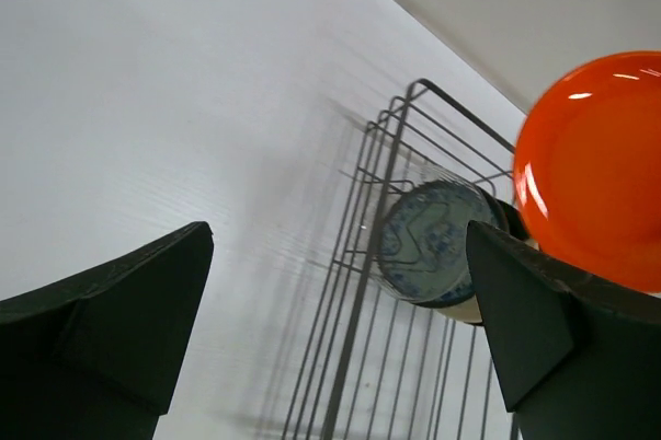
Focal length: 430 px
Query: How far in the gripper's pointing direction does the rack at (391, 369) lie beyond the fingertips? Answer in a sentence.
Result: Along where the gripper points, the separation between its tips and the rack is 2.6 in.
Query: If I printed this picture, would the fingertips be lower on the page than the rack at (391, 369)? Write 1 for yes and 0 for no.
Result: 0.
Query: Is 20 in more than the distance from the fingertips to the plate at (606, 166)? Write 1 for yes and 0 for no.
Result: 1
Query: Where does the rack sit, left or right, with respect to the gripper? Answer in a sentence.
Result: Compared with the jaws, the rack is off to the right.
